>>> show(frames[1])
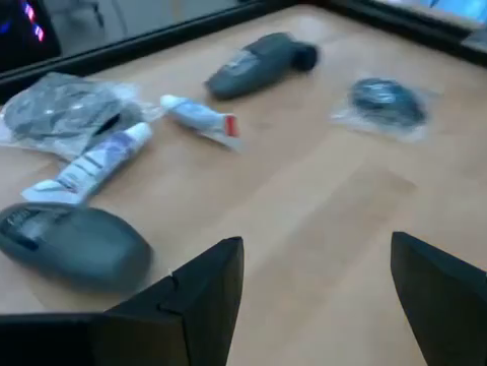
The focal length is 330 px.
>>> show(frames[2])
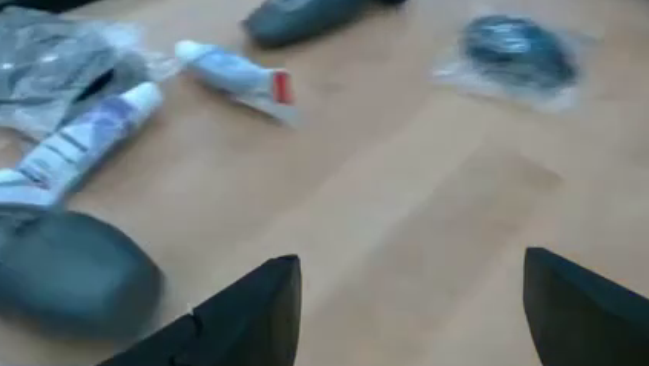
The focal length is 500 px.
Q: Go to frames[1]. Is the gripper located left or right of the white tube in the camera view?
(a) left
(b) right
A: b
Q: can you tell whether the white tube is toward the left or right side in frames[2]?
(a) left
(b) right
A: a
